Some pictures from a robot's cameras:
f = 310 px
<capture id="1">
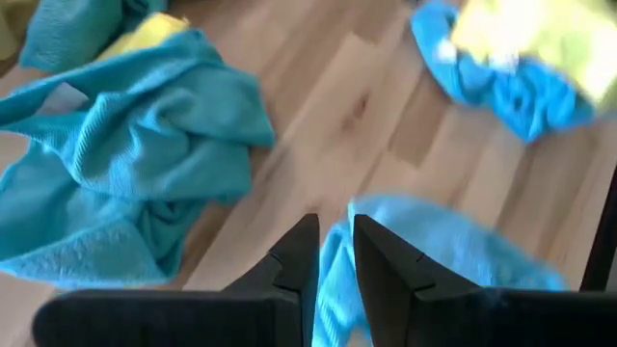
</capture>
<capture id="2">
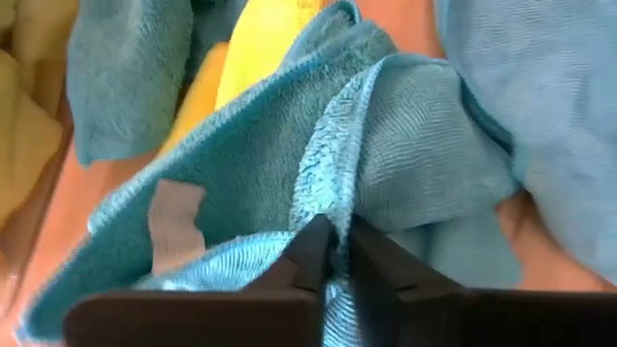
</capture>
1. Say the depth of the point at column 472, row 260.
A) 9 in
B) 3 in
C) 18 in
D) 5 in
D
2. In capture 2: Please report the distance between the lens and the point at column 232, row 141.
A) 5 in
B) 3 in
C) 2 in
A
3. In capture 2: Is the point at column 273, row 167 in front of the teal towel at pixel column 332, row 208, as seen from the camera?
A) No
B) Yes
A
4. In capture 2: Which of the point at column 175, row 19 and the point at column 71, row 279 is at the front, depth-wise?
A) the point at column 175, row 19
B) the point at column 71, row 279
B
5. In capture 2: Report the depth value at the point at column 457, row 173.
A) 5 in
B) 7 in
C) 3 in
A
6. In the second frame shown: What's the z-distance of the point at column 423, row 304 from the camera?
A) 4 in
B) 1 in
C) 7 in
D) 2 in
D
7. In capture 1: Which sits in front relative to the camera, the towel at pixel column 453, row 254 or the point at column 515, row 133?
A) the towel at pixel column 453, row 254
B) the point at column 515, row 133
A
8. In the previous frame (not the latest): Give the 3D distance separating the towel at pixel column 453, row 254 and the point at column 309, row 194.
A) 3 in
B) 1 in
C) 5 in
C
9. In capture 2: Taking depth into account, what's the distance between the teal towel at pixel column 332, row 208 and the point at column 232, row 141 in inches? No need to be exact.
2 in
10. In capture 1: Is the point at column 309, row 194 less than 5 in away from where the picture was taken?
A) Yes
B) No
B
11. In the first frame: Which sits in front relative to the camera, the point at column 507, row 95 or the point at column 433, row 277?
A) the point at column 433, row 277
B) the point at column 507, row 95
A
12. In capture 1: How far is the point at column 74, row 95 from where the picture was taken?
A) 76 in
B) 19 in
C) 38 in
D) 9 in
D
